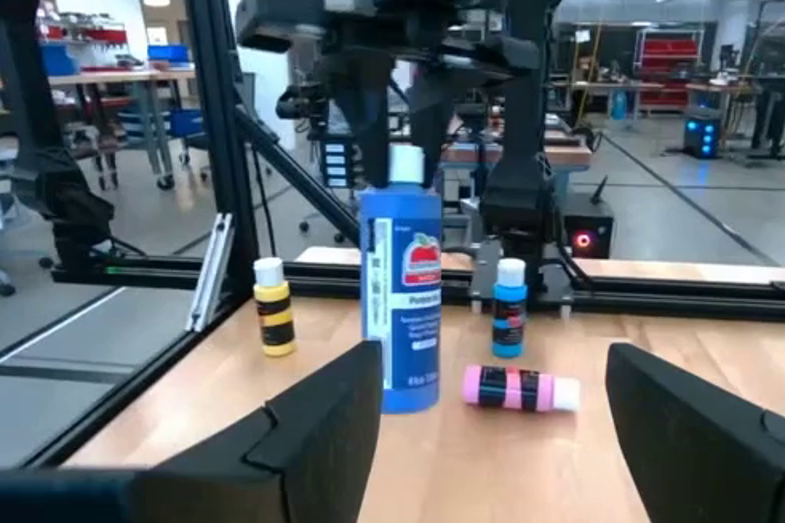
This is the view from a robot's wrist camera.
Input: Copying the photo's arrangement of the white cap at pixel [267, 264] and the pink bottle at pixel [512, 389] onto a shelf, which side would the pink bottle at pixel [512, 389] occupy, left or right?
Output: right
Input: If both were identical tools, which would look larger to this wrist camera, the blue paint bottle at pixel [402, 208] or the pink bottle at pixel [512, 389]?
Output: the blue paint bottle
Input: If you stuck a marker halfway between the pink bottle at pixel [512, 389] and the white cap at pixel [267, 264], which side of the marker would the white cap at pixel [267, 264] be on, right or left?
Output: left
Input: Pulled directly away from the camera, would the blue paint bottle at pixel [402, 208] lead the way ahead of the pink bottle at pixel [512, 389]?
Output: no
